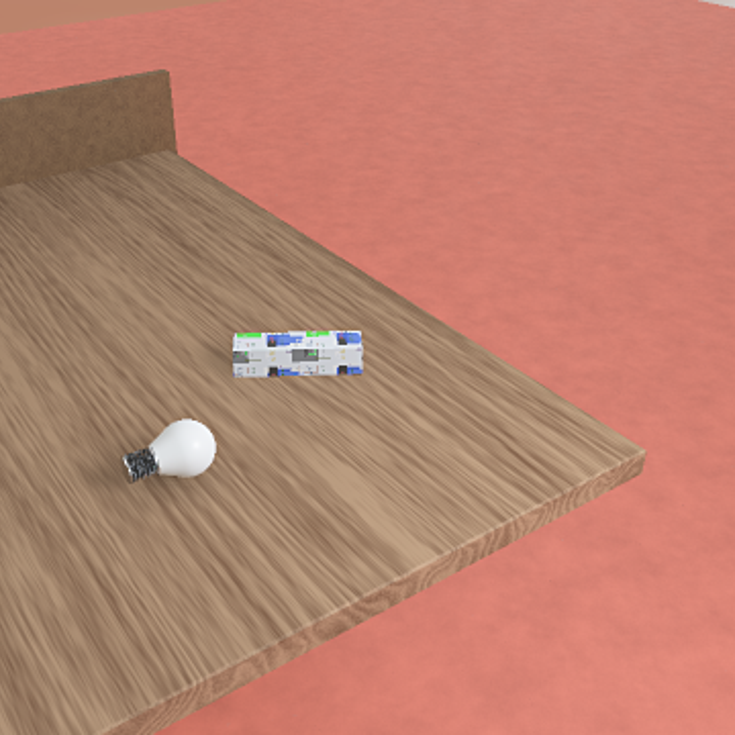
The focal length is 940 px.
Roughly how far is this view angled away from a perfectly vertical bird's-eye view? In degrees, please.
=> 57°
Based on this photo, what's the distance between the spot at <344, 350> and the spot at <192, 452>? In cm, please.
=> 21.7 cm
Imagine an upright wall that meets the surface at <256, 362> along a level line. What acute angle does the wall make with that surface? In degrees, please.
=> 0°
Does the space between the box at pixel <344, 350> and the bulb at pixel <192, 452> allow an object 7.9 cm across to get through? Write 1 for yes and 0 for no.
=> 1
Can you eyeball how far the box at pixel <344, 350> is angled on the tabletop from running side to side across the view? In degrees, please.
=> 4°
